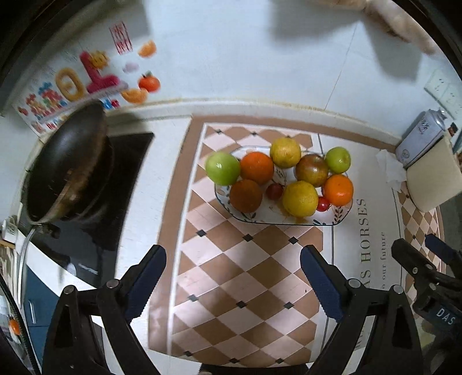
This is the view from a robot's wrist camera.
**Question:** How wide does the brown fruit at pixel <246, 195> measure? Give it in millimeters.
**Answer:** ~54 mm

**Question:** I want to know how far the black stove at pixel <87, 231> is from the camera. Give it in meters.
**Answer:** ~0.302 m

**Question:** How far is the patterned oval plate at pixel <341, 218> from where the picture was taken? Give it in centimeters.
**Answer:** ~27.8 cm

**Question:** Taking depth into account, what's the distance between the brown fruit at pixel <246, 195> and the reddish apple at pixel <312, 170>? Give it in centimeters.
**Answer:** ~12.5 cm

